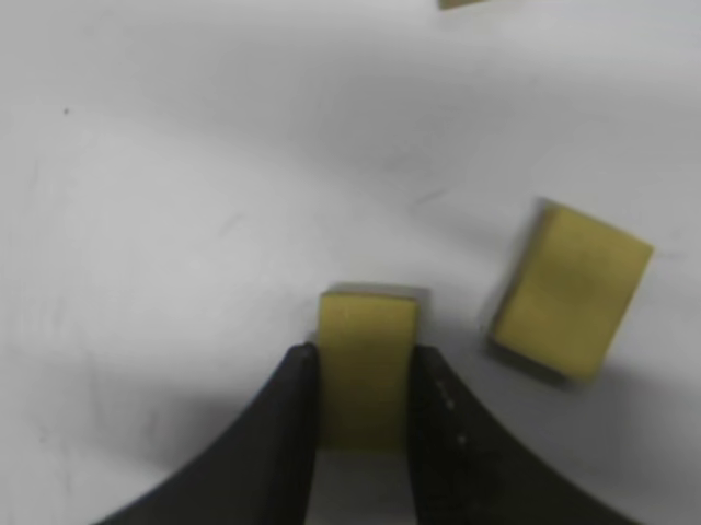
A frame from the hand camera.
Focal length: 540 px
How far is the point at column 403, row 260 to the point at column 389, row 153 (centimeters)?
2.5 cm
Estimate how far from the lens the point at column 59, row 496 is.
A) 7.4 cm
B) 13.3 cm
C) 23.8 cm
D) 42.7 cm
B) 13.3 cm
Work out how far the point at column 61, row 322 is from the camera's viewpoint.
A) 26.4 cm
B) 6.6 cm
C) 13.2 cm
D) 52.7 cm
C) 13.2 cm
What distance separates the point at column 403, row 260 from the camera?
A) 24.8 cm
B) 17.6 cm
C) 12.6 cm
C) 12.6 cm
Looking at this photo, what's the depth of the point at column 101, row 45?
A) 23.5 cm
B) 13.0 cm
B) 13.0 cm
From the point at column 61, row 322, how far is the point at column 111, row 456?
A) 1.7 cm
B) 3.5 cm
B) 3.5 cm
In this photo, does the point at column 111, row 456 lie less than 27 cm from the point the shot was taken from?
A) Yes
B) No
A) Yes
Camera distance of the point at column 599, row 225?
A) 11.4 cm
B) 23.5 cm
A) 11.4 cm
